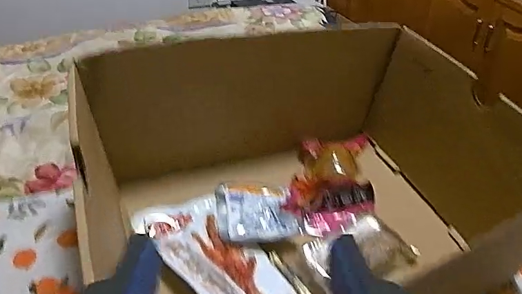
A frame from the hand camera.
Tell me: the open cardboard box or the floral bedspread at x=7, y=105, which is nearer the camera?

open cardboard box

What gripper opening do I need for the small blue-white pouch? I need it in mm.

63

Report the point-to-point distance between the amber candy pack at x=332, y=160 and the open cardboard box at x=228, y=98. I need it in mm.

103

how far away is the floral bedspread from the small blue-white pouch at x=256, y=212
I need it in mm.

868

